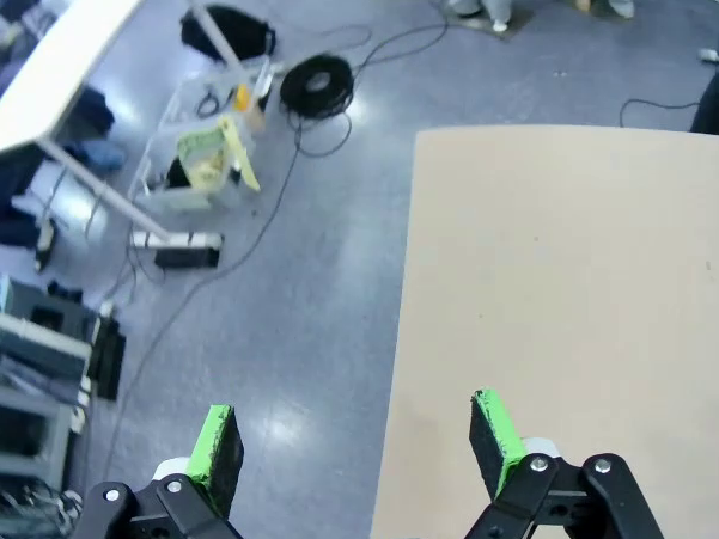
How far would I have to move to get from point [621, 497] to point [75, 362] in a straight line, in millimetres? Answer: 1942 millimetres
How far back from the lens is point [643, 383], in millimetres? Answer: 318 millimetres
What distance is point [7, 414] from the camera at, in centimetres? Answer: 125.5 centimetres
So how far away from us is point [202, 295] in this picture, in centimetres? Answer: 153.2 centimetres
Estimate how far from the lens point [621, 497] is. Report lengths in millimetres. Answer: 76 millimetres
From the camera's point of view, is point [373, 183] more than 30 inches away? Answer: yes
